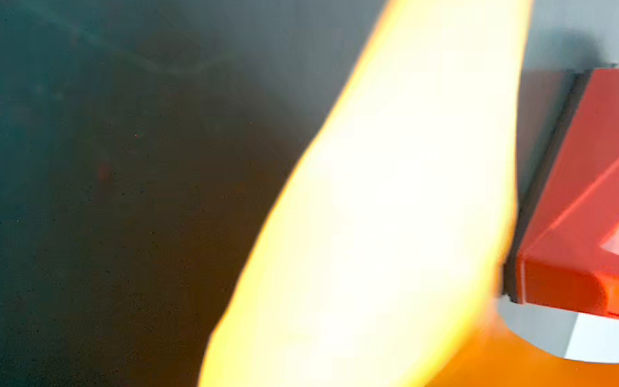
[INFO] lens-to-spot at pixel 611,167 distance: 32.4 cm.
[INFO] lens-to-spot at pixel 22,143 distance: 5.9 cm.
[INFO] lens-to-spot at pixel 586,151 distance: 33.4 cm.
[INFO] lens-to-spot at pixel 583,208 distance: 31.4 cm.
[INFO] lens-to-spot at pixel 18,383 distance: 6.3 cm.
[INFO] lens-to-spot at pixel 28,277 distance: 6.3 cm.
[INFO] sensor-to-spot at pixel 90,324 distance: 7.3 cm.
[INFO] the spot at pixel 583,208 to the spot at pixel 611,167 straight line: 3.0 cm.
